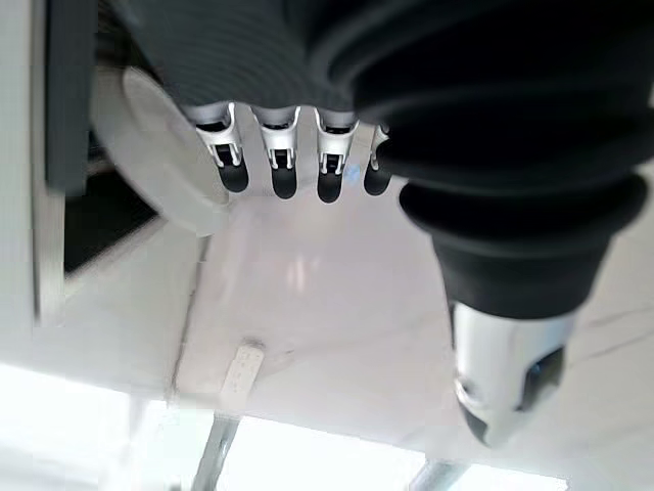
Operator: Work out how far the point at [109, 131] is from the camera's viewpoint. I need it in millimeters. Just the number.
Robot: 265
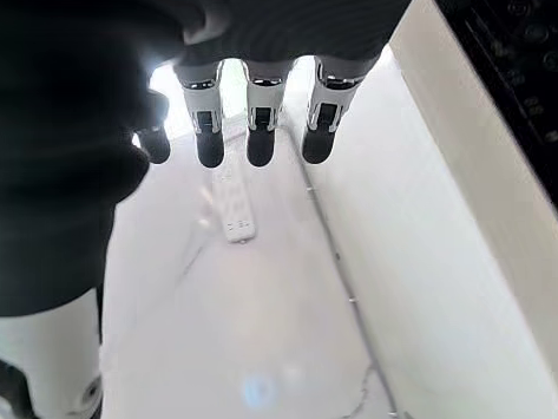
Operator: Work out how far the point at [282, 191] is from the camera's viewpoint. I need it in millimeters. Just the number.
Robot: 850
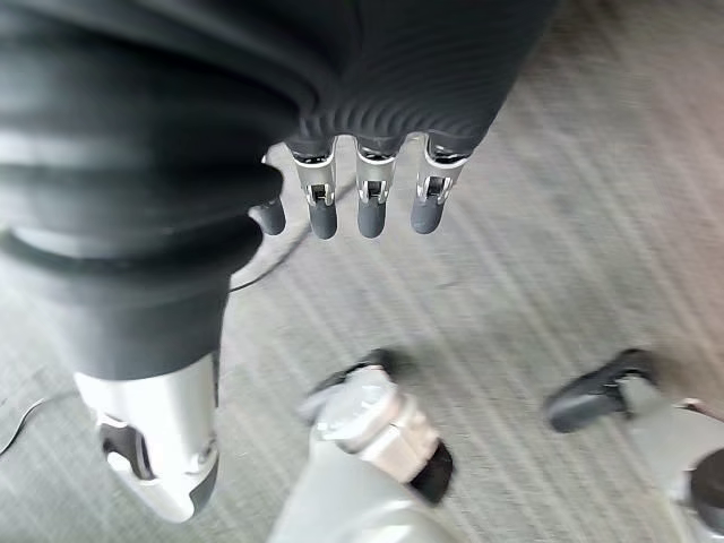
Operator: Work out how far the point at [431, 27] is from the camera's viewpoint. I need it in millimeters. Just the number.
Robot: 63
